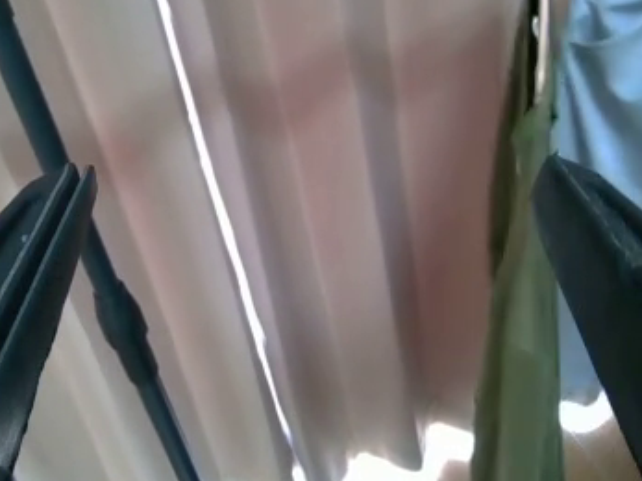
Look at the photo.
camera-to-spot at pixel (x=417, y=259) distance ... 32 inches
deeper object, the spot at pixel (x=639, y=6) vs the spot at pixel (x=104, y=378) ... the spot at pixel (x=104, y=378)
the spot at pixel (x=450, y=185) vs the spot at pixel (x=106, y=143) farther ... the spot at pixel (x=450, y=185)
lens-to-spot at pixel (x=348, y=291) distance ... 32 inches
